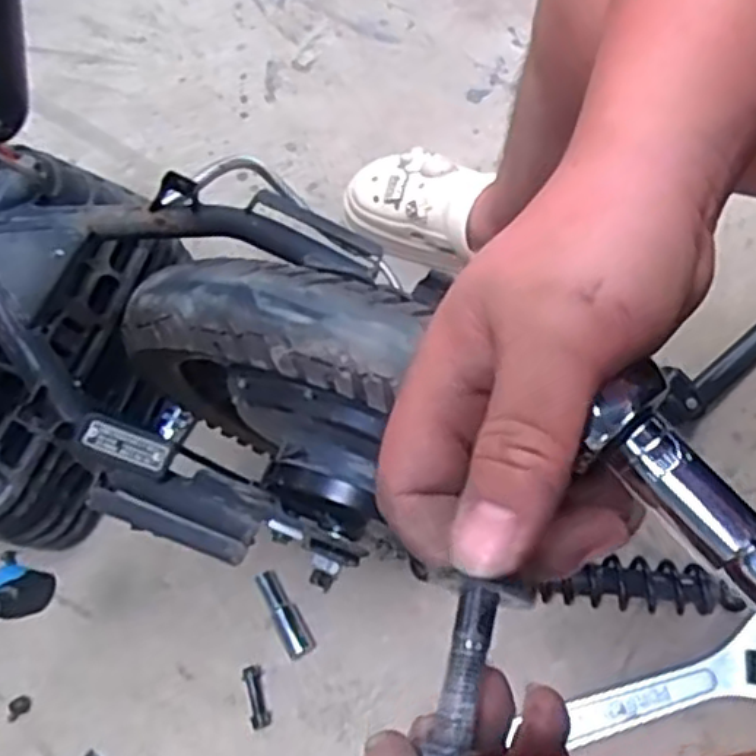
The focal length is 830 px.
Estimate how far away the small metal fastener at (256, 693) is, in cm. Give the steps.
Endpoints: (251, 665), (263, 729)
True size ≈ 5.6 cm
Size in pixels = √((263 − 251)² + (729 − 665)²) = 65 px
Depth = focal length × true size ÷ size in pixels = 830 × 5.6 ÷ 65 = 71.5 cm
